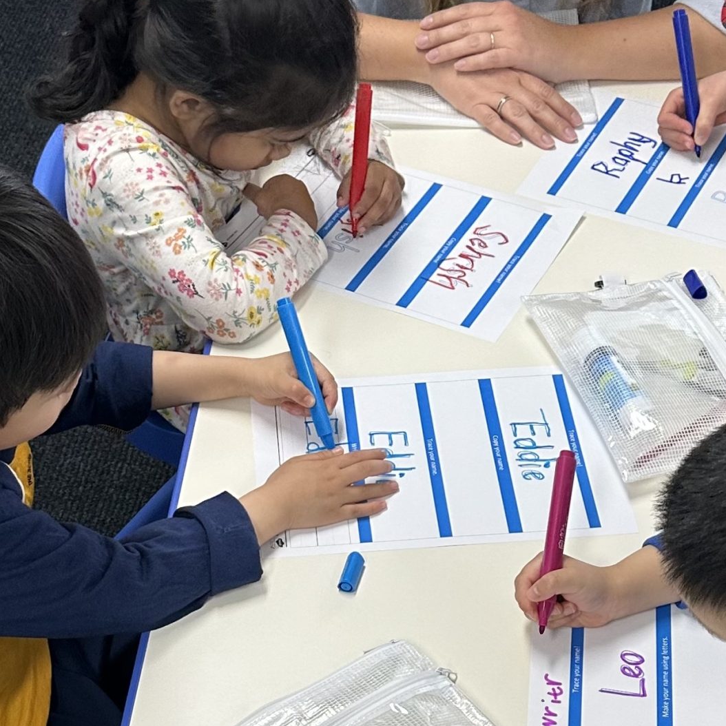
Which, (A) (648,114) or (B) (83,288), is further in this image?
(A) (648,114)

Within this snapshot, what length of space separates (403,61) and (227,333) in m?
0.51

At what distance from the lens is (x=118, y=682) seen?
5.15 ft

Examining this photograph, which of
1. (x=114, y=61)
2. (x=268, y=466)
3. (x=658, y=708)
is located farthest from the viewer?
(x=114, y=61)

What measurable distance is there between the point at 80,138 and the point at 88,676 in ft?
1.79

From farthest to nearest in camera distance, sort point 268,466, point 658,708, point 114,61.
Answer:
point 114,61
point 268,466
point 658,708

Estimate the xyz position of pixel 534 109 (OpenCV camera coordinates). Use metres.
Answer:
(0.20, -0.29, 1.75)

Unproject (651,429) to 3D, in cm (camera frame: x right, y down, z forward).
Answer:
(26, 6, 135)

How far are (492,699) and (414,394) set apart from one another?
36 centimetres

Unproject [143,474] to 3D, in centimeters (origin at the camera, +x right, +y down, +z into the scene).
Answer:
(-35, 18, 240)

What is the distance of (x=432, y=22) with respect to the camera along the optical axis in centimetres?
183

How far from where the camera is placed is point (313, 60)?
153 centimetres

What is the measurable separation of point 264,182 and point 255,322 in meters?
0.28

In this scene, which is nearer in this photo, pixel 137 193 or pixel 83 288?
pixel 83 288

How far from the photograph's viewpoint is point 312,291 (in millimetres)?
1541

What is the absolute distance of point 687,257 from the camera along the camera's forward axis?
1556 mm

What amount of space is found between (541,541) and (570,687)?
154 mm

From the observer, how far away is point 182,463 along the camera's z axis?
1375 mm

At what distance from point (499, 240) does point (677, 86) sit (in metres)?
0.38

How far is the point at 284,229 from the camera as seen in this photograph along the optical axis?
1570 millimetres

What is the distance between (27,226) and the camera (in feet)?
3.94

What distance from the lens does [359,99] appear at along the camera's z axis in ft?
5.17

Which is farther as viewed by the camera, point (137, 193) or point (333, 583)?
point (137, 193)
